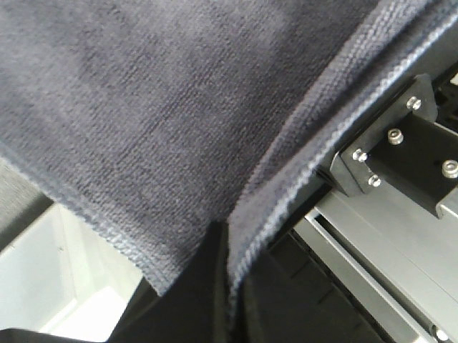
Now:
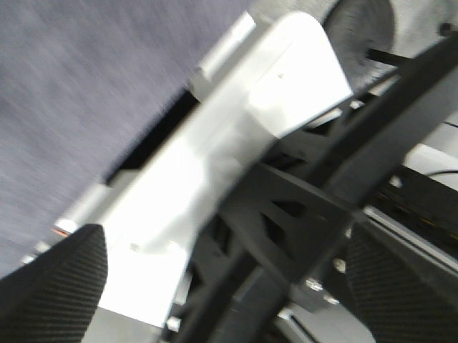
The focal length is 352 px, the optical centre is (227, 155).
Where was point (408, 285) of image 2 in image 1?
on the gripper
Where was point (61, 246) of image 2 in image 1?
on the gripper
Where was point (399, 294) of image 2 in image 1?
on the gripper
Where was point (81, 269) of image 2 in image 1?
on the gripper
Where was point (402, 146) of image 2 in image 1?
out of view
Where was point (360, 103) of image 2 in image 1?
out of view
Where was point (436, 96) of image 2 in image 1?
out of view
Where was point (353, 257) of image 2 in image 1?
on the gripper
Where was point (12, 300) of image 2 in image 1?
on the gripper
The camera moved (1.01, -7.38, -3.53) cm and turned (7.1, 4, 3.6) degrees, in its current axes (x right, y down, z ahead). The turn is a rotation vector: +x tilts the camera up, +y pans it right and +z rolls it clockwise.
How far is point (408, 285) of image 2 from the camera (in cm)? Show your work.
In image 1: it moves with the camera, so can't triangulate
Depth by eye ≈ 8.7 cm
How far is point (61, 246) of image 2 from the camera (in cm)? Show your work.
In image 1: it moves with the camera, so can't triangulate
Depth by eye ≈ 9.8 cm
